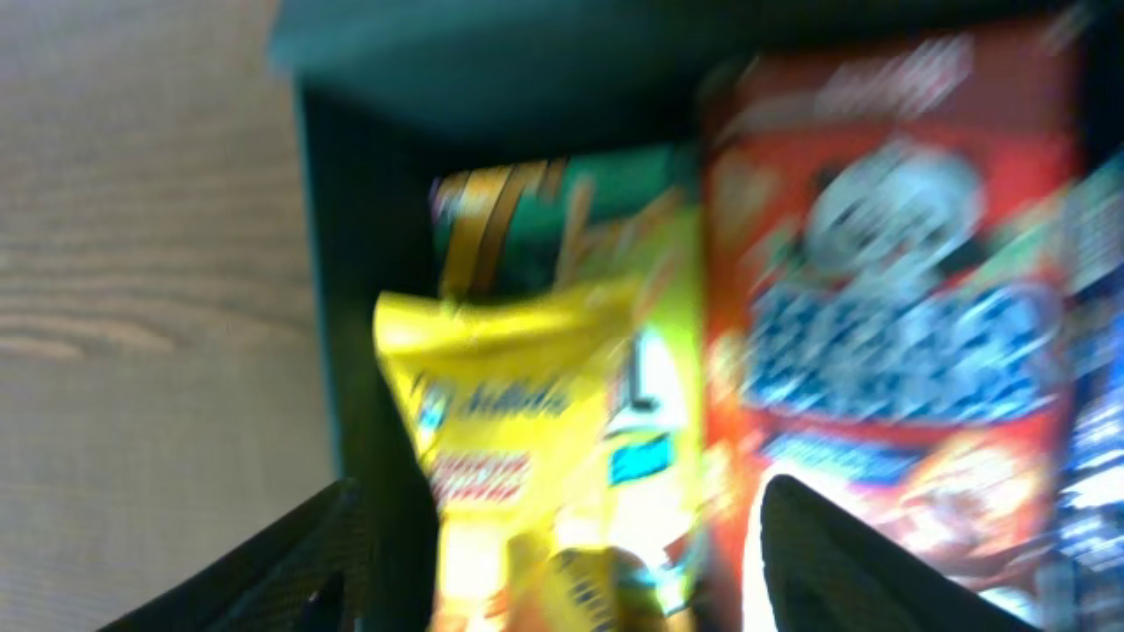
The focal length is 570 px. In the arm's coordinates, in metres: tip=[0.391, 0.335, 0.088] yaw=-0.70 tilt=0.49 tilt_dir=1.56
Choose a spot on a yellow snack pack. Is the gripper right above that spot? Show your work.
Yellow snack pack: pixel (501, 374)
Going straight down, the gripper lands at: (624, 440)
Error right in the picture ~ -0.023 m
Error up in the picture ~ 0.020 m
Picture right, in the arm's axes = (cos(yaw), sin(yaw)) = (cos(-0.70), sin(-0.70)) = (0.765, -0.644)
Picture up, in the arm's axes = (-sin(yaw), cos(yaw)) = (0.644, 0.765)
Move = error right * picture right + error up * picture up = -0.023 * (0.765, -0.644) + 0.020 * (0.644, 0.765) = (-0.005, 0.030) m
Goal = tip + move = (0.391, 0.335) + (-0.005, 0.030) = (0.386, 0.365) m
Length of the move = sqrt((-0.005)**2 + 0.030**2) = 0.030 m
Lined up (within 0.02 m)? 0.030 >= 0.02, so no
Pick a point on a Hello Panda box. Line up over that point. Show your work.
Hello Panda box: pixel (891, 164)
Going straight down, the gripper lands at: (624, 440)
Error right in the picture ~ 0.056 m
Error up in the picture ~ 0.065 m
Picture right, in the arm's axes = (cos(yaw), sin(yaw)) = (cos(-0.70), sin(-0.70)) = (0.765, -0.644)
Picture up, in the arm's axes = (-sin(yaw), cos(yaw)) = (0.644, 0.765)
Move = error right * picture right + error up * picture up = 0.056 * (0.765, -0.644) + 0.065 * (0.644, 0.765) = (0.085, 0.014) m
Goal = tip + move = (0.391, 0.335) + (0.085, 0.014) = (0.476, 0.349) m
Length of the move = sqrt(0.085**2 + 0.014**2) = 0.086 m
Lined up before moving (within 0.02 m)? 0.086 >= 0.02, so no
